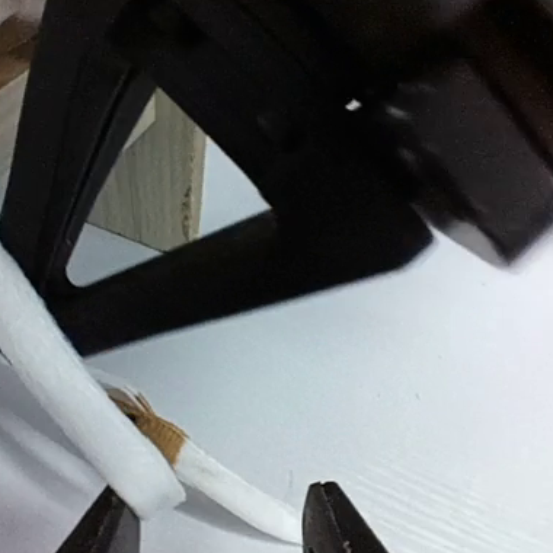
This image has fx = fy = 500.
The lateral offset of the loose white strap @ (15, 326) from the gripper fingertips is 1.5 inches to the left.
The gripper's remaining advance to be level with the loose white strap @ (15, 326) is 0.3 inches.
Going by the hand-eye camera, the hand must shift toward the loose white strap @ (15, 326) up.
